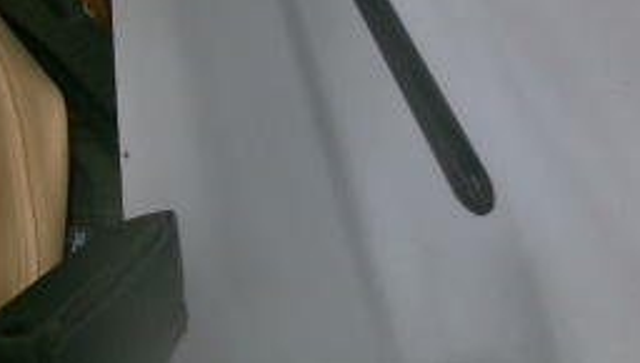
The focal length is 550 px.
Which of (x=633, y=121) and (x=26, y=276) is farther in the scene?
(x=26, y=276)

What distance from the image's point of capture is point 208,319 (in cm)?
17.4

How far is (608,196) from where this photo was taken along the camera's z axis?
0.514 feet

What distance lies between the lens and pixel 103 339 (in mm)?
70

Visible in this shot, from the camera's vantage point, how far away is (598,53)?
0.17 m

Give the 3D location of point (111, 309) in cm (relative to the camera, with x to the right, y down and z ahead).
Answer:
(-2.6, 1.6, 7.2)

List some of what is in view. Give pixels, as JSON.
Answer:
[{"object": "handle", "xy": [401, 61]}]

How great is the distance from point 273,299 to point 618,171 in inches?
4.48

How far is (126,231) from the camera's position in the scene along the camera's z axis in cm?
8.7

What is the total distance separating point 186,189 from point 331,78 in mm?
60

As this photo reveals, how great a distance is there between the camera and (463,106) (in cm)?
17.3

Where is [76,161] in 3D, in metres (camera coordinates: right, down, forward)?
(-0.111, -0.009, 0.263)

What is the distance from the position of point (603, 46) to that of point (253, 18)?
0.12 m

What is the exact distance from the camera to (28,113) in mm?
261

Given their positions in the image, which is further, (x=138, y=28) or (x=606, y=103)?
(x=138, y=28)

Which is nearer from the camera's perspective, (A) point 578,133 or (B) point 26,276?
(A) point 578,133

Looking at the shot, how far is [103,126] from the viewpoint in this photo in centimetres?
27.0

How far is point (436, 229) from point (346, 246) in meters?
0.03
